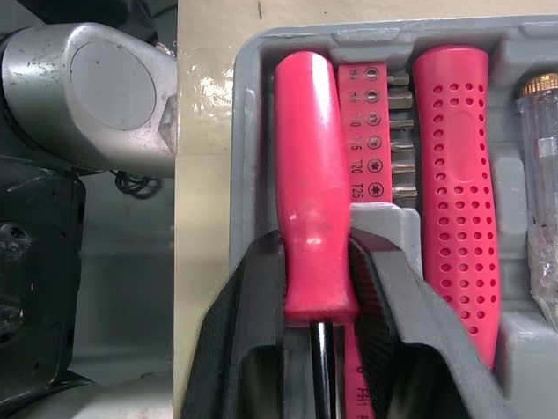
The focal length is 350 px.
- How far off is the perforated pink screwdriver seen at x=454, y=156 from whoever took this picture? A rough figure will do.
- The depth is 4 inches.
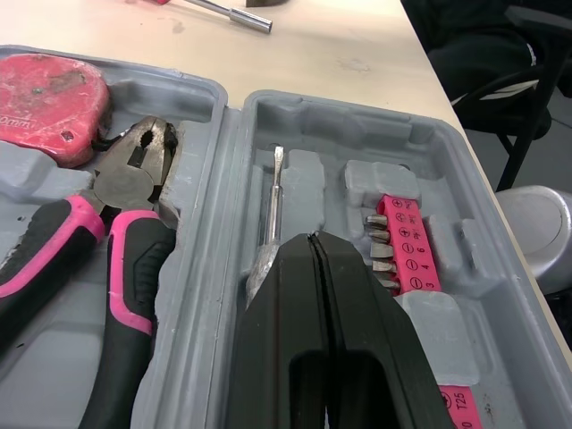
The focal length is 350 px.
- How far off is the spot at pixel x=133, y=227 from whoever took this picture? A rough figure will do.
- The depth is 5 inches.
